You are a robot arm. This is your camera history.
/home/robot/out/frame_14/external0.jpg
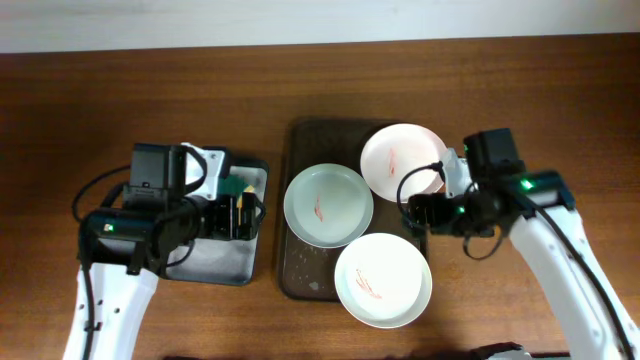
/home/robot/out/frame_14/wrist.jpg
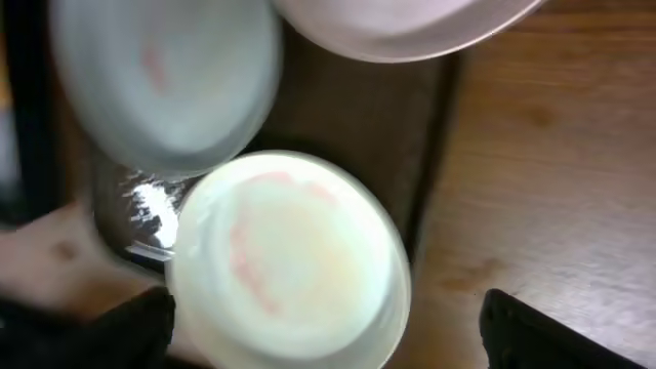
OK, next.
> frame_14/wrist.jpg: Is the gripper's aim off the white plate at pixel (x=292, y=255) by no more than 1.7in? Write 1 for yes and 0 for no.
0
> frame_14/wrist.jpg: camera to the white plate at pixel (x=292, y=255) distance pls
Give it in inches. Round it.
10in
